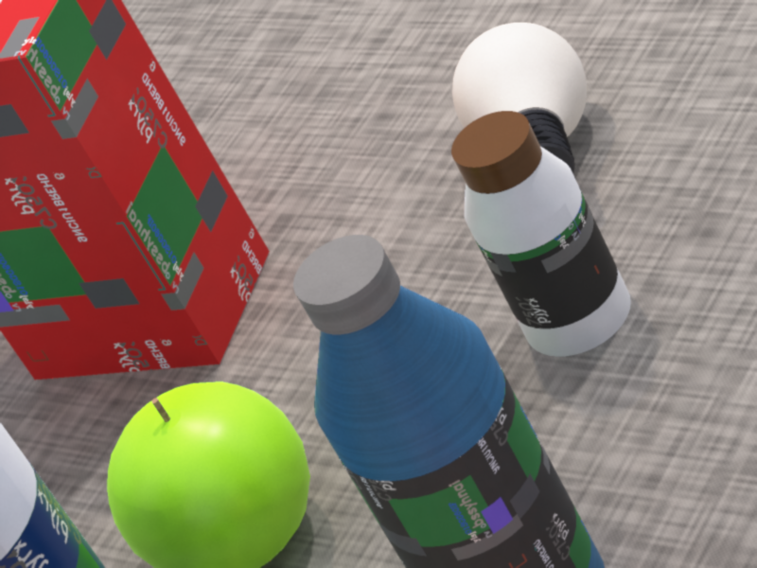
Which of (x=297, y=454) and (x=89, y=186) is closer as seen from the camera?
(x=297, y=454)

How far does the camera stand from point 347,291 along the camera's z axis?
0.734m

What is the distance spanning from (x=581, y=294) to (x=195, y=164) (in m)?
0.185

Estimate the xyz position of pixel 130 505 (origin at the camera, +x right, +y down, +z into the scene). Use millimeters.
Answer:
(-88, 79, 870)

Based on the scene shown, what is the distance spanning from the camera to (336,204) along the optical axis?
104.9 cm

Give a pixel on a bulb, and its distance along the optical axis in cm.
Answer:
[523,82], 97.7 cm

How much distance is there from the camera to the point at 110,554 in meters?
0.942

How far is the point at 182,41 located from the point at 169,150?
22.9 centimetres

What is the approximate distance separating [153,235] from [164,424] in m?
0.115

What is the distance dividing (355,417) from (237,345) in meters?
0.257

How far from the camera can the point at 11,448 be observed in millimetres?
771

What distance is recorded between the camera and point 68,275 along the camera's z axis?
0.986 metres

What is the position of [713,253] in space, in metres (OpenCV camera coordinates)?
(0.127, -0.012, 0.927)

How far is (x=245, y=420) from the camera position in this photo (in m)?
0.872

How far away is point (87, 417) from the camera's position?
1.010 metres

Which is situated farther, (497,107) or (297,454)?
(497,107)

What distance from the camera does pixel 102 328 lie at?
1.005m

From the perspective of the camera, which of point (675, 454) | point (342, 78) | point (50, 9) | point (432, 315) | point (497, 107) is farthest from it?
point (342, 78)
